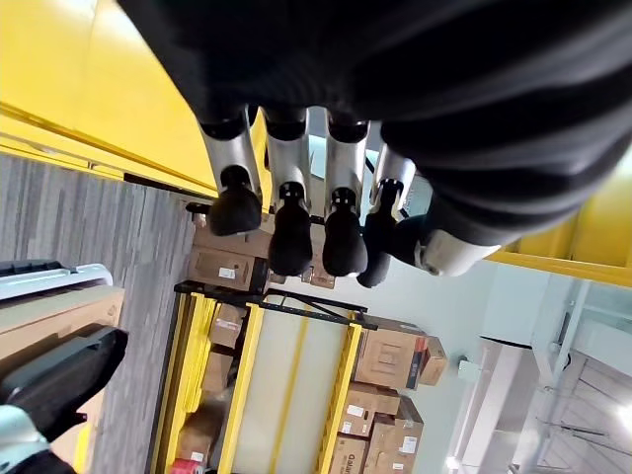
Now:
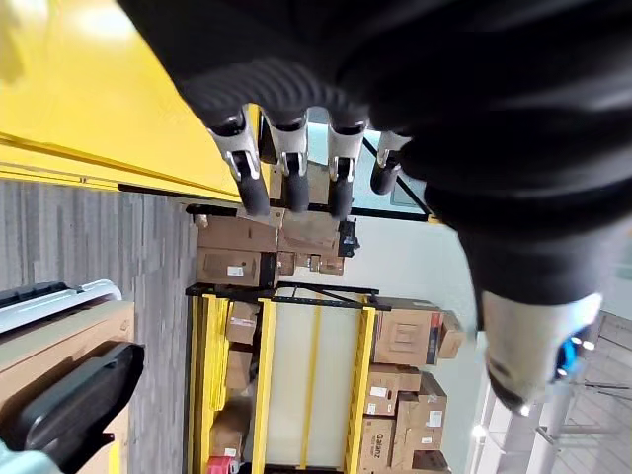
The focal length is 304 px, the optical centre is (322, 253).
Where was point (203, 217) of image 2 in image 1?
[202, 216]
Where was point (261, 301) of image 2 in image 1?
[248, 306]
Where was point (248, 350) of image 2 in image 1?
[229, 353]
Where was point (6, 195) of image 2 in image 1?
[12, 171]
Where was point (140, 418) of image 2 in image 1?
[111, 409]
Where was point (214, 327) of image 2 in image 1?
[198, 326]
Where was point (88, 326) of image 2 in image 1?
[77, 306]
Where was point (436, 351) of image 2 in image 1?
[418, 375]
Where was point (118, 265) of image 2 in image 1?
[111, 253]
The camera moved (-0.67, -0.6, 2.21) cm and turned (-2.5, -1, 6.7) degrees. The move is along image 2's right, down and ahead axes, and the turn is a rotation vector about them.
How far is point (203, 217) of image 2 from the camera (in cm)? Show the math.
Match in image 1: (202, 216)
Lens distortion: small
With the camera's turn undone = (202, 216) rotated by (2.5, 1, -6.7) degrees = (203, 217)
Parallax in x = 203 - 203 = 0 px, too small to triangulate
Estimated depth: about 186.1 cm
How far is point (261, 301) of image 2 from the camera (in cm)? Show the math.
Match in image 1: (248, 306)
Lens distortion: small
With the camera's turn undone = (248, 306) rotated by (2.5, 1, -6.7) degrees = (260, 300)
Parallax in x = 260 - 261 = -1 px, too small to triangulate
Estimated depth: about 190.4 cm
